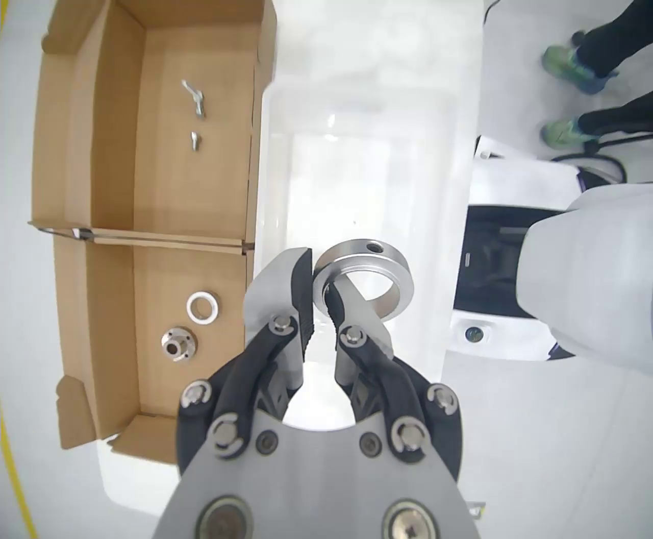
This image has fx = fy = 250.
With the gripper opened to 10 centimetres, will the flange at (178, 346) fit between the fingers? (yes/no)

Yes

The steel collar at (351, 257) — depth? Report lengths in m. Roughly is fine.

Looks like 0.12 metres.

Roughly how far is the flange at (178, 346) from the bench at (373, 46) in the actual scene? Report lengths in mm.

My estimate is 511 millimetres.

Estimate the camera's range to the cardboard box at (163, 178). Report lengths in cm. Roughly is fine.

It's roughly 35 centimetres from the lens.

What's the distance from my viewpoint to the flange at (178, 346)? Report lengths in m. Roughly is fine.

I'd estimate 0.36 metres.

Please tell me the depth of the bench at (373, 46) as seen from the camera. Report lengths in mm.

Looks like 315 millimetres.

